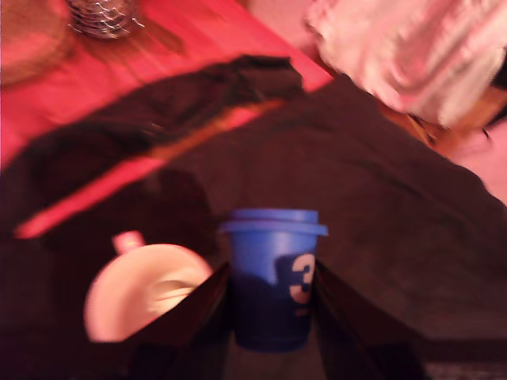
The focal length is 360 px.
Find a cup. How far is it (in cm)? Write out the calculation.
Location: (273, 241)
Opposite edges: (274, 209), (274, 351)
Size in the image = 351 - 209 = 142 px
True size ≈ 4.1 cm
Depth = focal length · true size / size in the image = 360 · 4.1 / 142 = 10.4 cm
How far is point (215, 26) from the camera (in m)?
0.512
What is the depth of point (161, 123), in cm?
38.2
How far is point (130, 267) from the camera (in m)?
0.261
